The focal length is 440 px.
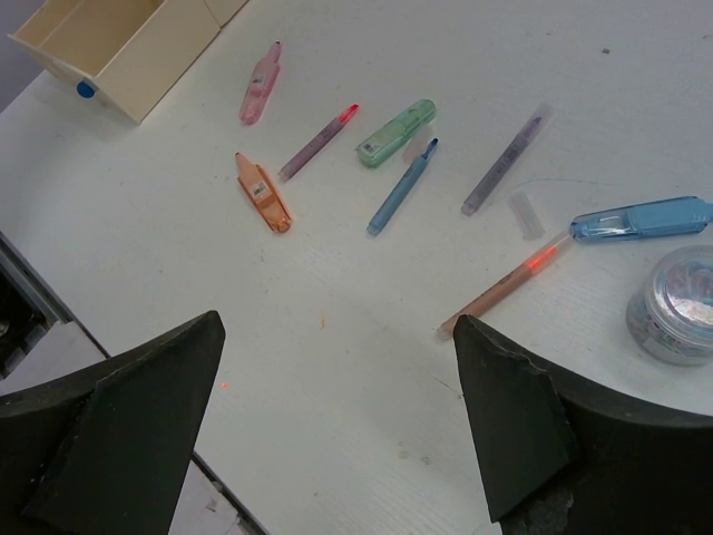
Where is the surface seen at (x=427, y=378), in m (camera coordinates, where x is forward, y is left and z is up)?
(0.316, -0.051, -0.075)

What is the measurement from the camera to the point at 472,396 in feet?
0.423

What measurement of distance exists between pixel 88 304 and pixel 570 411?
1.574 feet

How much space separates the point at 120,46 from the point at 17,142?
7.72 inches

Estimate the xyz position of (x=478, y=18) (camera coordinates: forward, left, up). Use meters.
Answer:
(0.440, -0.124, 0.260)

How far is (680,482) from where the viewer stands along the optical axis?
5.2cm

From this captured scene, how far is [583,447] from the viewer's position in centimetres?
6.7

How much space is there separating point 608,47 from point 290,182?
312mm

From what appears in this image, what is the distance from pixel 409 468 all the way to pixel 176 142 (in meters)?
0.426

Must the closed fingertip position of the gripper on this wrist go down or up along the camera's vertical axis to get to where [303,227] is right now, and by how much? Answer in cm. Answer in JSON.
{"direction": "up", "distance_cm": 5.9}

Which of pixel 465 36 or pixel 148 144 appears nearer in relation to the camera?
pixel 465 36

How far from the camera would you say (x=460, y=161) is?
14.94 inches

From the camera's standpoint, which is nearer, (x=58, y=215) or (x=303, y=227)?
(x=303, y=227)

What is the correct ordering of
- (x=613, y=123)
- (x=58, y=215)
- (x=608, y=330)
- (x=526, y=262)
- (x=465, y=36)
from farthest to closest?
1. (x=58, y=215)
2. (x=465, y=36)
3. (x=613, y=123)
4. (x=526, y=262)
5. (x=608, y=330)

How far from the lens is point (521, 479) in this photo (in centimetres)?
9.1

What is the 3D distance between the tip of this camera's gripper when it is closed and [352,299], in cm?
20.8

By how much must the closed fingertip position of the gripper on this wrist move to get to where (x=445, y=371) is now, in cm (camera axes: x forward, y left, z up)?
(16.4, -7.0, -5.3)

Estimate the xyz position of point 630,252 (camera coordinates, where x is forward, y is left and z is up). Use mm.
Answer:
(309, -195, 16)

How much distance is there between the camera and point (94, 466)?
7.7 cm

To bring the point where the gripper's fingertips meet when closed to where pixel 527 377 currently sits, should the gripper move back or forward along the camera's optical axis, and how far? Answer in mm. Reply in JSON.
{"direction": "back", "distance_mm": 59}

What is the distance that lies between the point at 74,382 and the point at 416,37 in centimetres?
47.3

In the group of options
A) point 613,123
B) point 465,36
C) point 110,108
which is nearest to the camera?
point 613,123

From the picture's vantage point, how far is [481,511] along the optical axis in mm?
274

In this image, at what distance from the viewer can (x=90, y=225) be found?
48.6cm

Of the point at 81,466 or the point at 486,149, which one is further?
the point at 486,149

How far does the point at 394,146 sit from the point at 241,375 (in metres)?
0.241

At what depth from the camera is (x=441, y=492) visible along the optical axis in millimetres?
284
